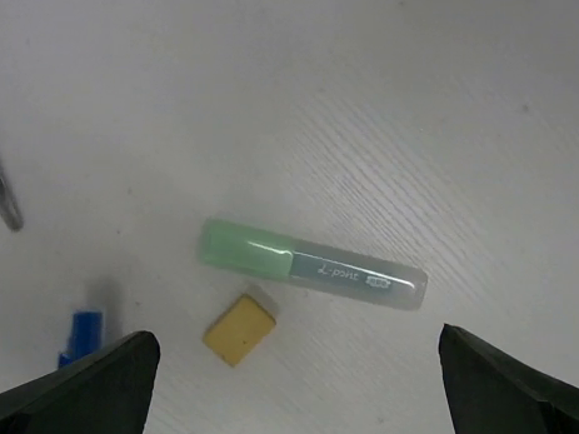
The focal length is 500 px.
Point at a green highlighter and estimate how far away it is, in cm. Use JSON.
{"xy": [310, 264], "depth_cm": 24.9}
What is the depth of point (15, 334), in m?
0.246
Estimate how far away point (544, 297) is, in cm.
28.5
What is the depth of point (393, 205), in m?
0.264
